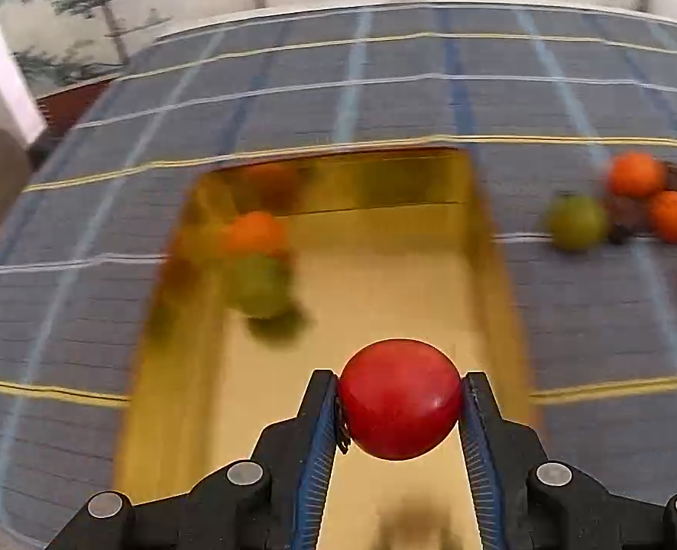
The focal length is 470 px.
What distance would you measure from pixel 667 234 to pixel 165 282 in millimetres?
306

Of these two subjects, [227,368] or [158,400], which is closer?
[158,400]

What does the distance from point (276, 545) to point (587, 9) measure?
721mm

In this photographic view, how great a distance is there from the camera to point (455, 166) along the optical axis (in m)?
0.276

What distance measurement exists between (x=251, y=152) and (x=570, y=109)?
0.282m

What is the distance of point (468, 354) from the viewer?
0.238m

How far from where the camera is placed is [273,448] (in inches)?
3.40

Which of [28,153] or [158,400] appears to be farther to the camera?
[28,153]

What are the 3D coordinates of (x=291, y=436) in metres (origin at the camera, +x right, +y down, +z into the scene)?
(-0.010, 0.032, 0.089)

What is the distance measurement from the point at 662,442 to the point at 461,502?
10.7cm

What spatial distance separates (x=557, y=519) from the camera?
62 millimetres

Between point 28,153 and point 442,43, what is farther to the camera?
point 28,153

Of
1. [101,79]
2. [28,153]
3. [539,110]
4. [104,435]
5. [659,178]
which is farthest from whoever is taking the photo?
[28,153]

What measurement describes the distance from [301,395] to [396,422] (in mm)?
144

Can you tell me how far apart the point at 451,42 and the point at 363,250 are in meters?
0.323

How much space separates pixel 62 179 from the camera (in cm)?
41.2

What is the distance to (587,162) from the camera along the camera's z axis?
317 mm

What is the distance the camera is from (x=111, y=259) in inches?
12.83

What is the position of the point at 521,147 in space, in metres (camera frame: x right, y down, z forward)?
(0.141, -0.100, 0.337)

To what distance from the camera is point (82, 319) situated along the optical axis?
0.294 metres

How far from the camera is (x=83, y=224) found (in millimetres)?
360

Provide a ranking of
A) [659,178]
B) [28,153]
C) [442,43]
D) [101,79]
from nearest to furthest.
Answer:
1. [659,178]
2. [442,43]
3. [101,79]
4. [28,153]

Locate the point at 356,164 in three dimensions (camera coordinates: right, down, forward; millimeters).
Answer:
(10, -68, 283)
